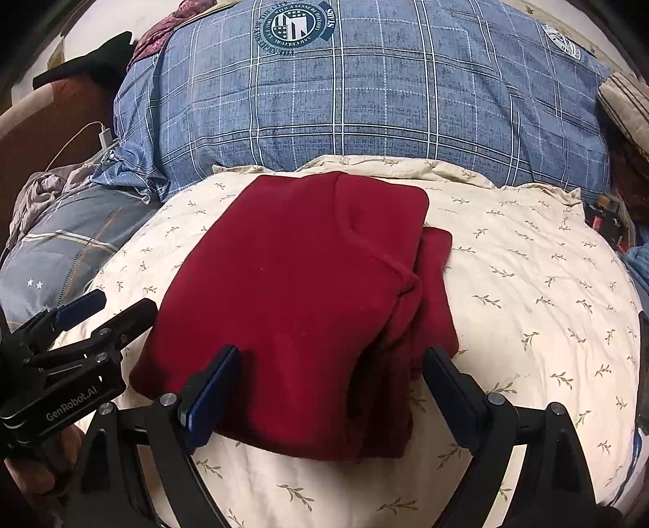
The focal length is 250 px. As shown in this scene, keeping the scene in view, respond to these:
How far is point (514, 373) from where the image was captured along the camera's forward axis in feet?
0.435

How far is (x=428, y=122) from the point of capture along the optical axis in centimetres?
32.9

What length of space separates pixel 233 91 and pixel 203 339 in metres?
0.464

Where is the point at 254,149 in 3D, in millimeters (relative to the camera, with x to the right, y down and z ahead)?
(-130, -228, 396)

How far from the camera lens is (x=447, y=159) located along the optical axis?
13.86 inches

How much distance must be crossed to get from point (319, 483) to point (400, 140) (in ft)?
1.449

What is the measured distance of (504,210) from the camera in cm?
28.1

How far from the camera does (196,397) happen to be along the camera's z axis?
0.070 meters

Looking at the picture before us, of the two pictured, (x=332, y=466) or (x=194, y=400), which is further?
(x=332, y=466)

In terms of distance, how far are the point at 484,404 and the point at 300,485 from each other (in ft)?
0.393

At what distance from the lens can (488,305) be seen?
176 mm

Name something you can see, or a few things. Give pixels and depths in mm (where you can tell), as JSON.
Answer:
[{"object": "dark red garment", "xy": [300, 308]}, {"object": "cream leaf-print cushion", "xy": [527, 284], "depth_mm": 185}]

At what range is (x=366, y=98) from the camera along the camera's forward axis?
0.331 metres

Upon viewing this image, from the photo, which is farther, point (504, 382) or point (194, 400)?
point (504, 382)

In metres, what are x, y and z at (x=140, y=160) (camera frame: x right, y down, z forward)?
(-0.428, -0.266, 0.407)

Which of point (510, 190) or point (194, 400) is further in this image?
point (510, 190)

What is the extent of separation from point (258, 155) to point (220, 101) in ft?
0.514

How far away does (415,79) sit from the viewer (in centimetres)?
29.8
